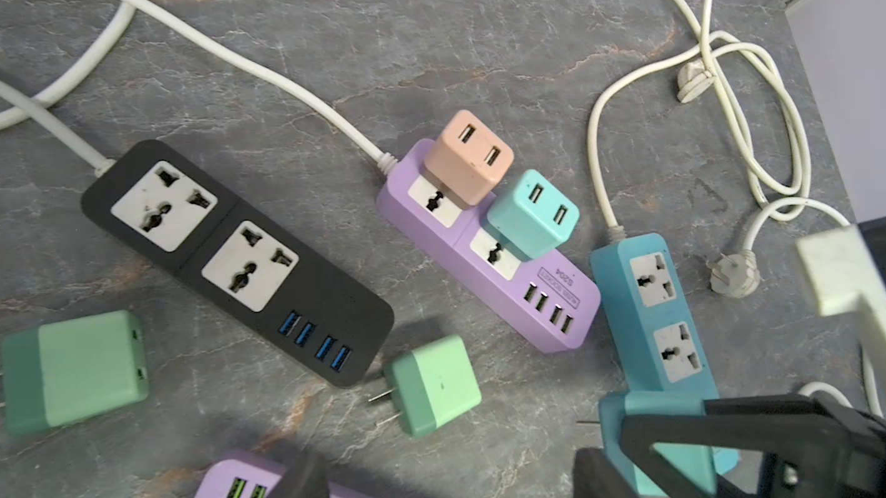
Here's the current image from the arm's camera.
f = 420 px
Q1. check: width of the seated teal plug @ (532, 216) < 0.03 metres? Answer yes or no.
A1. no

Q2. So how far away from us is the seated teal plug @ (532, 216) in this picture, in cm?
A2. approx. 23.2 centimetres

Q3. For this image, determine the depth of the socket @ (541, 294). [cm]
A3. approx. 27.4 centimetres

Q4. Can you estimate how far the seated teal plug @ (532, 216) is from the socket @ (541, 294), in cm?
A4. approx. 6.4 centimetres

